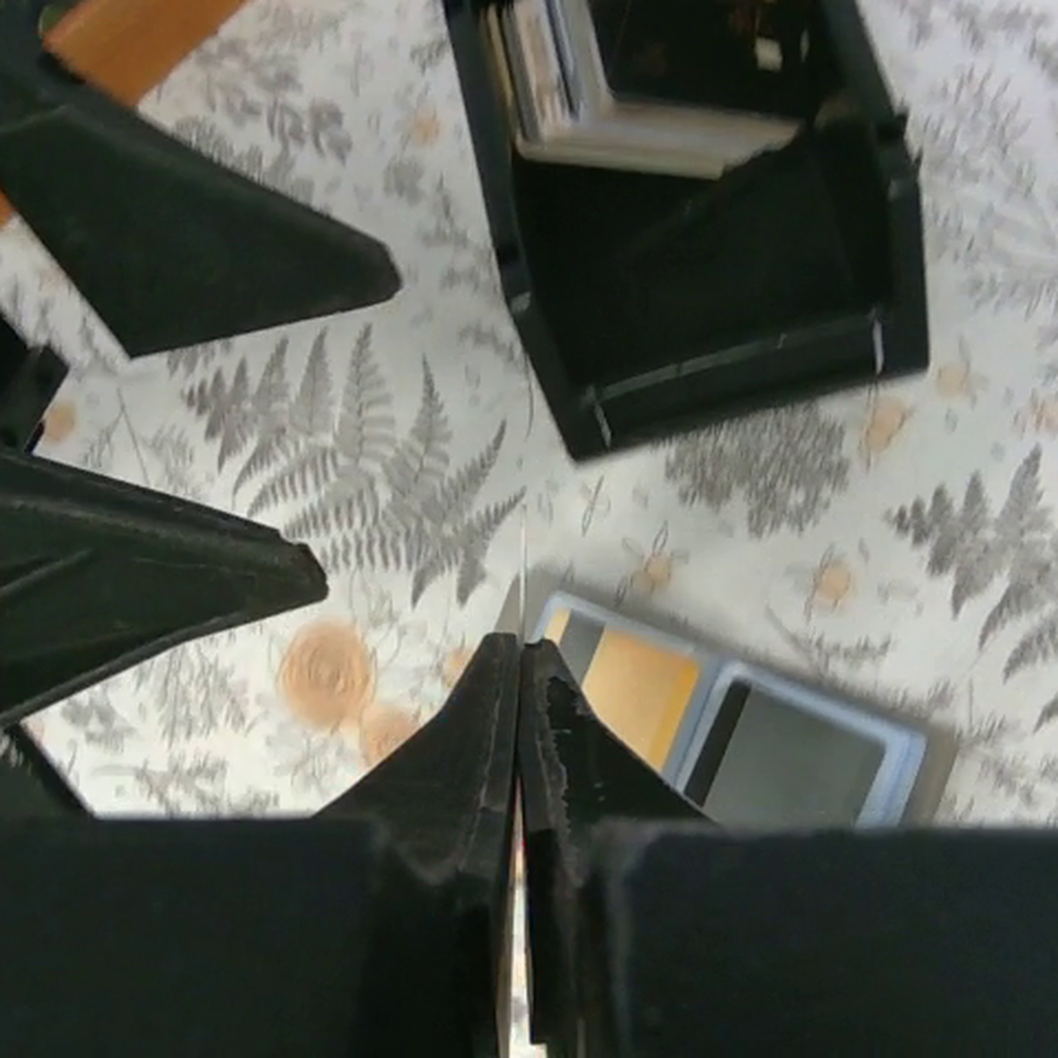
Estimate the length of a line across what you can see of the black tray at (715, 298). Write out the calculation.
True size: about 12.0 cm
Opposite edges: (492, 233), (907, 148)
Apparent size = sqrt((907 - 492)^2 + (233 - 148)^2) = 424 px
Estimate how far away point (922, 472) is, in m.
0.325
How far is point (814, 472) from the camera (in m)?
0.334
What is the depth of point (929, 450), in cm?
32.6
